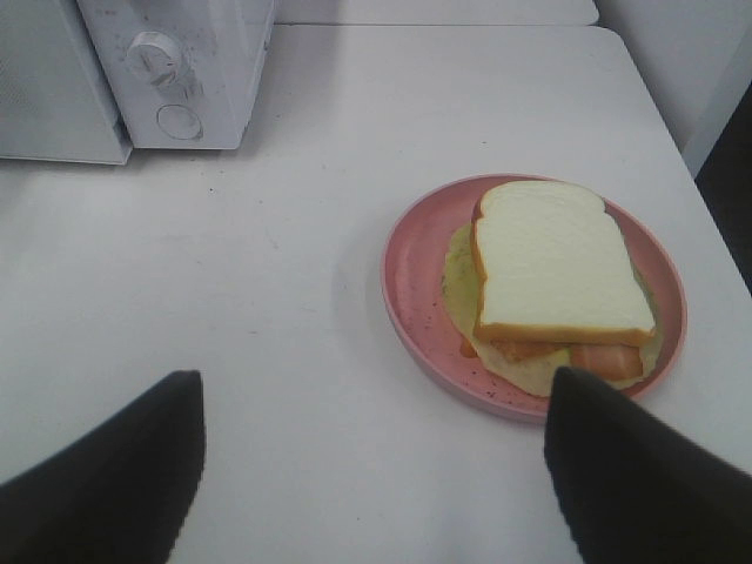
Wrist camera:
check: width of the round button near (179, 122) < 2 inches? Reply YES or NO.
YES
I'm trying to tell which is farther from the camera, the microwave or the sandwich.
the microwave
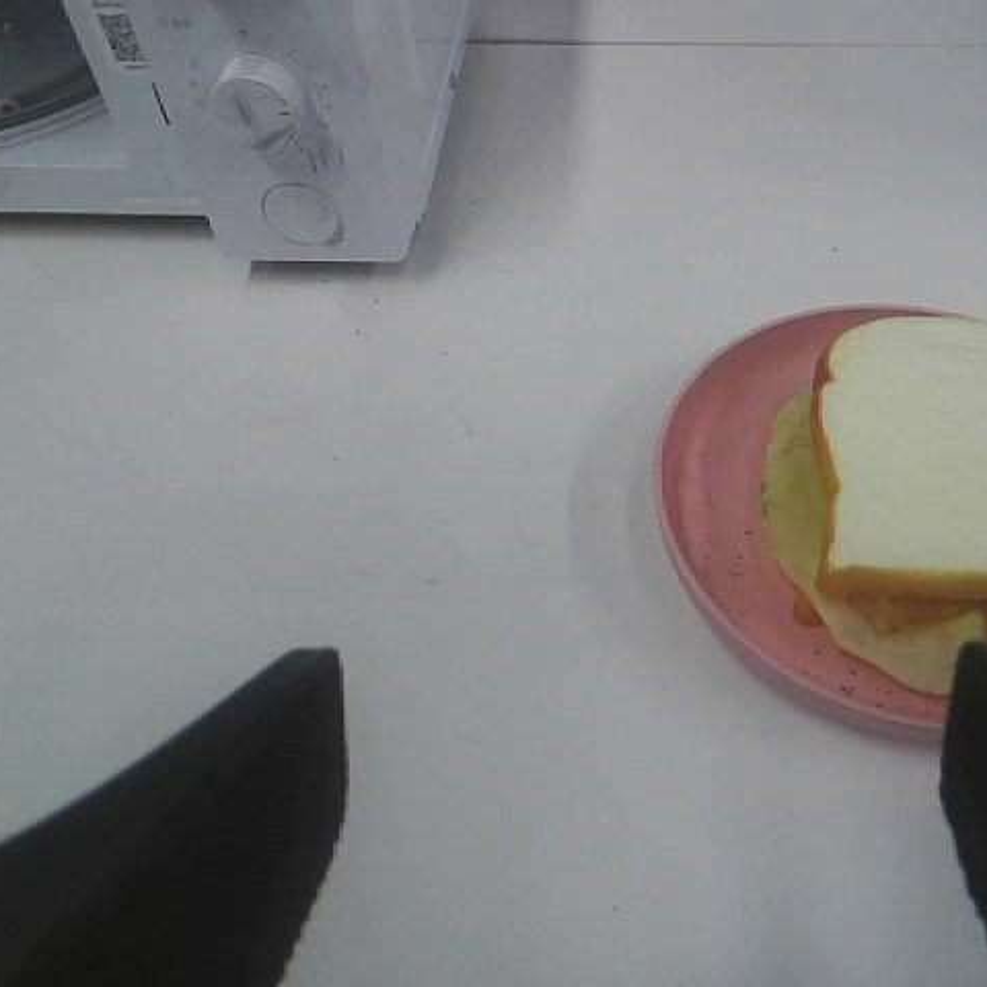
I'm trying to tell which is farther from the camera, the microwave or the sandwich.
the microwave
